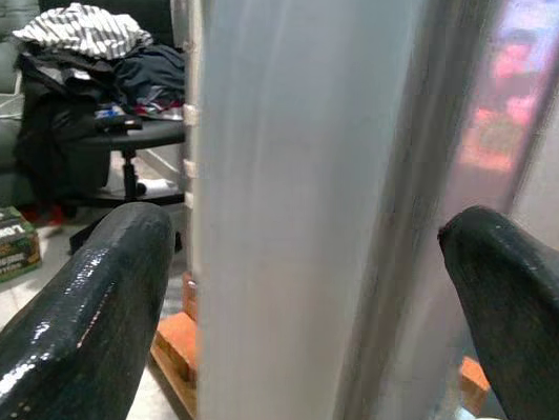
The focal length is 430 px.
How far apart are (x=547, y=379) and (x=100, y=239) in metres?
0.079

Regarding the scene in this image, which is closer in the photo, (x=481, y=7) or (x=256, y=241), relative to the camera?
(x=481, y=7)

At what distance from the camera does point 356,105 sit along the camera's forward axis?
142mm

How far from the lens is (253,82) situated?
0.517 ft

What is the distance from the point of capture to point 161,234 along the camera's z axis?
0.090 m

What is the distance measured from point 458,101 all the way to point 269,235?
0.302 feet

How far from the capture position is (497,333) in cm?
8.0

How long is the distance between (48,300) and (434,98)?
11.3cm

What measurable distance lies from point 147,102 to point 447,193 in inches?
51.24

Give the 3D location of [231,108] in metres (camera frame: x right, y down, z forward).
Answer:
(-0.019, -0.040, 0.167)

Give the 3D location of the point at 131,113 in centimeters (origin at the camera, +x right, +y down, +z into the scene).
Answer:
(-44.9, -29.4, 127.5)

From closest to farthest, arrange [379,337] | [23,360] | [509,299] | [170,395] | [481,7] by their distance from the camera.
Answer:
[23,360], [509,299], [481,7], [379,337], [170,395]

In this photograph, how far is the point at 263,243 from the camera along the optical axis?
185mm

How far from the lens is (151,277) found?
0.270 feet

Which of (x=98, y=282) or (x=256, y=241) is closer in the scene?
(x=98, y=282)

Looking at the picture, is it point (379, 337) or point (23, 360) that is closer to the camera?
point (23, 360)

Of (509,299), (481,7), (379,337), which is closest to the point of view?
(509,299)

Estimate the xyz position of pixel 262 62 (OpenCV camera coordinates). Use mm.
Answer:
(-6, -53, 153)

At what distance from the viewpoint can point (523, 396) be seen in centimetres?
7.3

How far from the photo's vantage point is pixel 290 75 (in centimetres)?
15.0

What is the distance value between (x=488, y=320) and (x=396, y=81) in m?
0.079

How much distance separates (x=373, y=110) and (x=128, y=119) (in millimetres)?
1231

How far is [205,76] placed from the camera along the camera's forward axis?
16.9 centimetres
